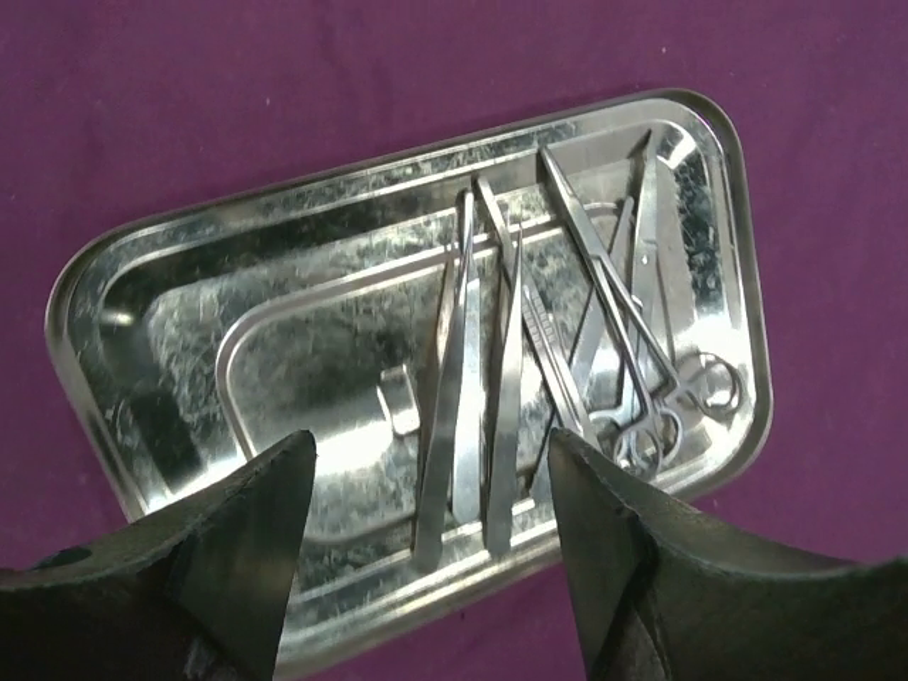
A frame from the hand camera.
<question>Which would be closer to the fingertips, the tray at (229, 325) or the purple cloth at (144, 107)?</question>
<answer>The tray.</answer>
